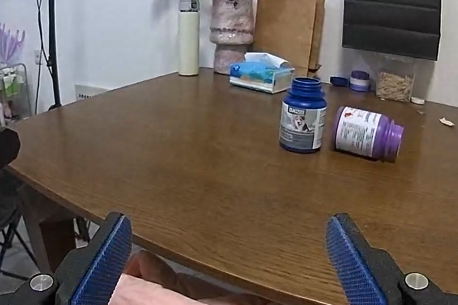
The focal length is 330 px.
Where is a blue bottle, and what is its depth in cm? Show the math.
Position in the image: (303, 109)
Edges: (298, 152), (307, 77)
Size in pixels = √((307 − 298)² + (152 − 77)²) = 76 px
Real size ≈ 10.5 cm
Depth = focal length × real size / size in pixels = 330 × 10.5 / 76 = 45.6 cm
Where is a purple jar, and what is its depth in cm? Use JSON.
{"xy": [365, 133], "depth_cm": 43.2}
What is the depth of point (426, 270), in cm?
22.4
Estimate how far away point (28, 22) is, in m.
1.60
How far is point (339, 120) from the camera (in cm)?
45.2
